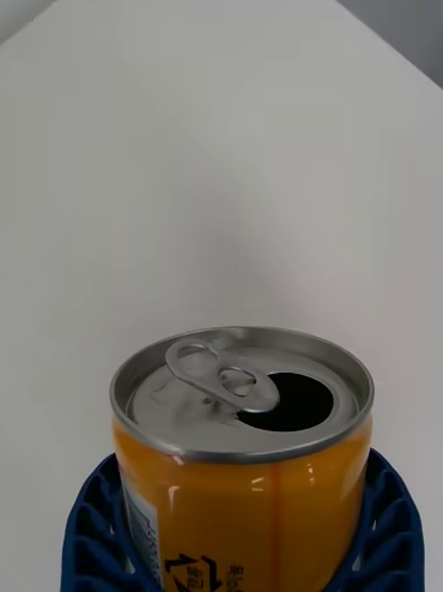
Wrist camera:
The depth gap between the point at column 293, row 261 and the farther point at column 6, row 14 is 0.06 metres.
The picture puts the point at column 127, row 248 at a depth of 0.28 metres.
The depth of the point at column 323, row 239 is 0.26 metres.
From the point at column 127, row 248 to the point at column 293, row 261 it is 0.10 metres.
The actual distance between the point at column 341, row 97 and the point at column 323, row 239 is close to 0.09 metres.
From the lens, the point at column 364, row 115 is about 0.27 metres away.
